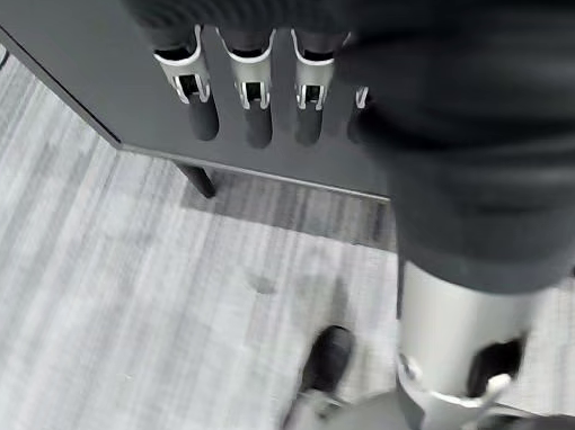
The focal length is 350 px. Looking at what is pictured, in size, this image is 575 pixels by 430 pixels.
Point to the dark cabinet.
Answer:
[49, 25]

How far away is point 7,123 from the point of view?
30.83 inches

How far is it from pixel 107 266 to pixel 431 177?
715mm

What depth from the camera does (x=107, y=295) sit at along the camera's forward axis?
651mm

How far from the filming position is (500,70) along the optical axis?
40mm

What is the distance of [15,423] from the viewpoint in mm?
607

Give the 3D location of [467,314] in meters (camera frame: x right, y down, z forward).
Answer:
(0.045, 0.025, 0.087)

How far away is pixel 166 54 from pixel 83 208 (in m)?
0.685

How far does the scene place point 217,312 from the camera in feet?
2.043

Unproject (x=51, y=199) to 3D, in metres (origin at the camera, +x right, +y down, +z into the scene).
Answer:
(-0.463, -0.030, 0.720)

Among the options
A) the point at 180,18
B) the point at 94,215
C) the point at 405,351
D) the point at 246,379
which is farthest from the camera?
the point at 94,215

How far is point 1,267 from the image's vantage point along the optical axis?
689 millimetres

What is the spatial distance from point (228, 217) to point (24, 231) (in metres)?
0.395

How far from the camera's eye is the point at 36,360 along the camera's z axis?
633 millimetres

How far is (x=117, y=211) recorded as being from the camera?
2.290 feet

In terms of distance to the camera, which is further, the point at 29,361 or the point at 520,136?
the point at 29,361

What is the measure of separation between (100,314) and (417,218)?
2.274ft

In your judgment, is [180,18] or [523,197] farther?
[180,18]
